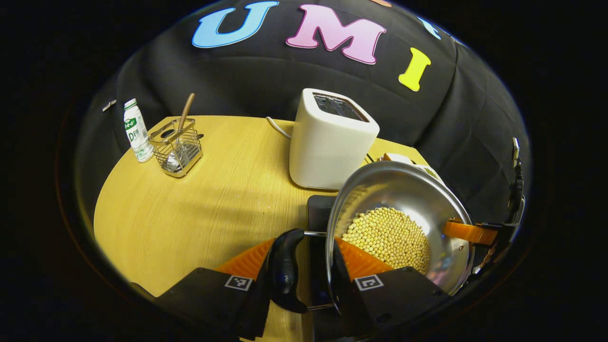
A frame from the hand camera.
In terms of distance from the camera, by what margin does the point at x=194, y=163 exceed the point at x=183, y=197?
about 5.9 cm
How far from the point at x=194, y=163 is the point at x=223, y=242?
about 21.3 cm
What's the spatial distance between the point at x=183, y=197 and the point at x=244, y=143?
about 21.9 cm
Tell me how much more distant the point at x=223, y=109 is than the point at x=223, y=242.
about 32.7 cm
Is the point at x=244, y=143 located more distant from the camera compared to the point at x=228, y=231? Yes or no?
yes
